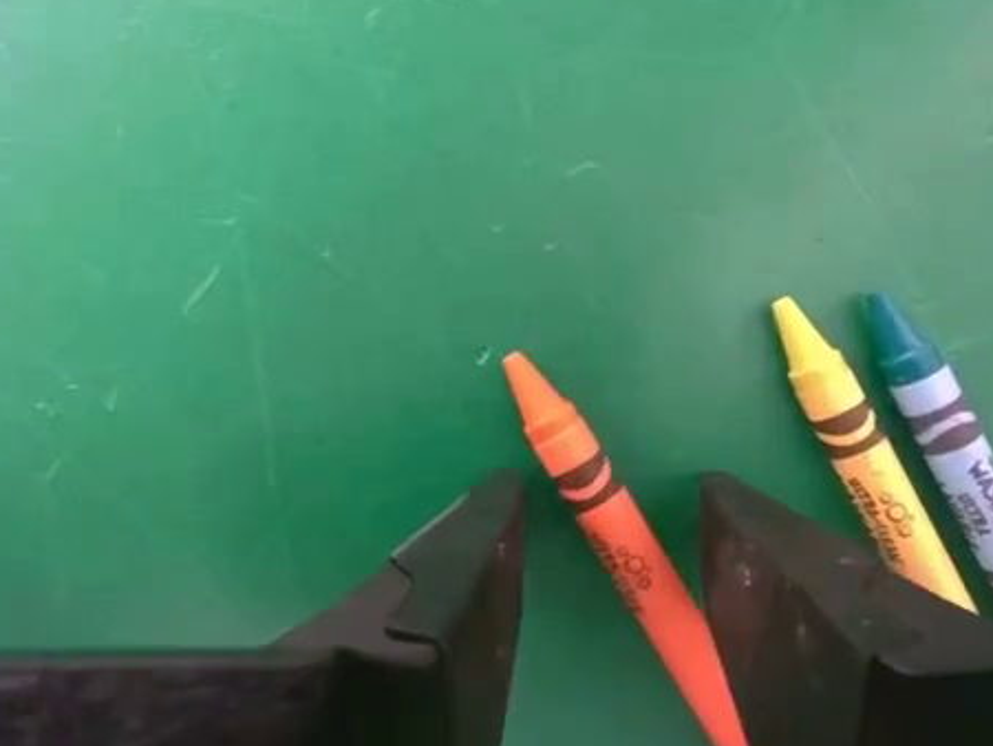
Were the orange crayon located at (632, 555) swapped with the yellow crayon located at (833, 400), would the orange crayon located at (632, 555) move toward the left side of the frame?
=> no
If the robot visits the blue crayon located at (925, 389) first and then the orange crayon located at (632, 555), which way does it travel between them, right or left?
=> left
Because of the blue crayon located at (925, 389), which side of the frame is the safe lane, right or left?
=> left
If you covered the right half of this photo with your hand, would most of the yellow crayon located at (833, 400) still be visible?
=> no
